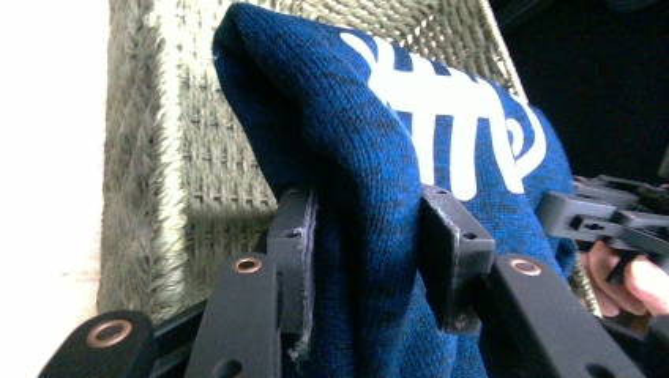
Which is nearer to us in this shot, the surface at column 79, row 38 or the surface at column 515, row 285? the surface at column 515, row 285
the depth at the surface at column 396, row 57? 0.164 m
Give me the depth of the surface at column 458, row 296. 0.073 m
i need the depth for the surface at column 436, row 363 0.092 m
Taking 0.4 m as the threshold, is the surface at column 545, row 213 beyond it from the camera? nope
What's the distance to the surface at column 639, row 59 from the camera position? 1.236 m
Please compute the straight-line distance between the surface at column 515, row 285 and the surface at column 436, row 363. 0.043 m
